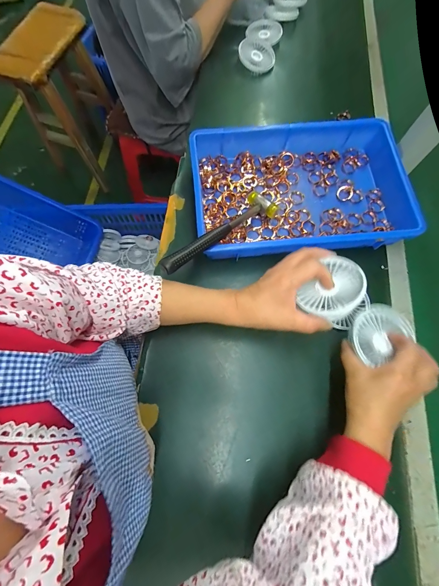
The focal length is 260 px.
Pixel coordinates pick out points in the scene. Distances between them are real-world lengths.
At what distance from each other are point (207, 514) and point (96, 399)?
0.835 feet

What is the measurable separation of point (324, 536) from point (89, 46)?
5.782 feet

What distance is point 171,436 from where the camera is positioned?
0.420 meters

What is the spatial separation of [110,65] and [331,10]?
2.096 ft

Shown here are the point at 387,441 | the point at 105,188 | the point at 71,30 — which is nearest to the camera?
the point at 387,441

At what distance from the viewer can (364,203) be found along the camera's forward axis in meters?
0.493

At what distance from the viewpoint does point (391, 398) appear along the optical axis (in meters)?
0.306

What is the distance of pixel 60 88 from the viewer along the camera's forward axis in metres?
1.191

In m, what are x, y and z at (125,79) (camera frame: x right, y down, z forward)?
(-0.250, -0.571, 0.702)

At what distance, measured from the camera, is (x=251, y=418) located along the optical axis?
41.9cm

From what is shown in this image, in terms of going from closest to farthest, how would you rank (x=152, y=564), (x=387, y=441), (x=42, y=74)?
(x=387, y=441) → (x=152, y=564) → (x=42, y=74)

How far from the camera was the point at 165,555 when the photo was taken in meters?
0.337

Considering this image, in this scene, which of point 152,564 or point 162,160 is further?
point 162,160

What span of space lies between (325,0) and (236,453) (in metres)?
1.158

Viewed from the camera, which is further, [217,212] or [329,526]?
[217,212]

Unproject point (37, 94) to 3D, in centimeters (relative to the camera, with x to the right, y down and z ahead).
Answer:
(-63.0, -68.5, 90.7)

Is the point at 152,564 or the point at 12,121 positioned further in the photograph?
the point at 12,121

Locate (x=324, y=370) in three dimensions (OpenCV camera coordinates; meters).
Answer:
(0.166, 0.122, 0.414)

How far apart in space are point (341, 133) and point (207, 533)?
26.79 inches

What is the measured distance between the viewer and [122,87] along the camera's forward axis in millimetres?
725

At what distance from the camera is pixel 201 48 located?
60.1 cm

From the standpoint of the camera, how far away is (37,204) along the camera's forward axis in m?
0.824

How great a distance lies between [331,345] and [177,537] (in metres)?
0.343
